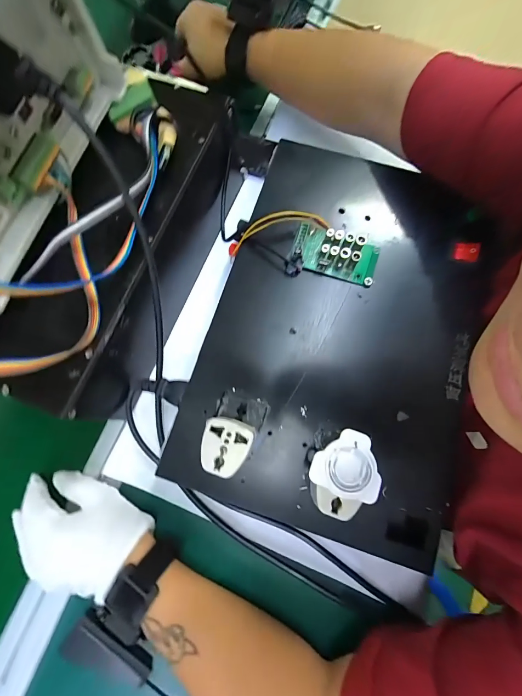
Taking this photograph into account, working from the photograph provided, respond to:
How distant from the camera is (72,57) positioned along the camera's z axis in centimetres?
23.0

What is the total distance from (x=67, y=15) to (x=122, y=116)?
60 millimetres

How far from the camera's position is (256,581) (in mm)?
284

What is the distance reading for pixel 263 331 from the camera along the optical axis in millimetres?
573

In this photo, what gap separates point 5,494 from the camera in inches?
17.62

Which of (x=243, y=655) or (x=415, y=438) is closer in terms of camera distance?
(x=243, y=655)

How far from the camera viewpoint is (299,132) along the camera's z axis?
0.384 metres

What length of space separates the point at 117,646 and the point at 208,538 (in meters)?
0.096

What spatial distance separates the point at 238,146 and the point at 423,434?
39.9 centimetres

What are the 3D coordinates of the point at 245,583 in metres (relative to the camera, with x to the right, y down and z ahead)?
(-0.014, 0.212, 0.282)

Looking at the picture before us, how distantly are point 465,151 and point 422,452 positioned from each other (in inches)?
11.82

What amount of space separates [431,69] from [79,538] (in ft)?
1.546

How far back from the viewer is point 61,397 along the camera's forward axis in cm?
22.4

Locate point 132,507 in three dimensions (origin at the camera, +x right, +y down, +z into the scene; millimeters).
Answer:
(-115, 142, 281)

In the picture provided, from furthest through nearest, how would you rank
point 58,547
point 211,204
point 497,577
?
point 211,204 > point 58,547 > point 497,577

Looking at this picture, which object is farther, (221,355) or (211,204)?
(221,355)

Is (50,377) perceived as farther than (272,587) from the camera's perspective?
No

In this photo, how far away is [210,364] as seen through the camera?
23.18 inches

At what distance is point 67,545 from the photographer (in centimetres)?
25.2

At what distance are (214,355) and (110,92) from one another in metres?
0.398

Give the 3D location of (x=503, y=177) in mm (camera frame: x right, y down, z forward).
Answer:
(199, -140, 258)

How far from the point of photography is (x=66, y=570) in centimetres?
25.4

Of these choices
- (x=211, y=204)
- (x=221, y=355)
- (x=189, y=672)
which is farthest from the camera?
(x=221, y=355)
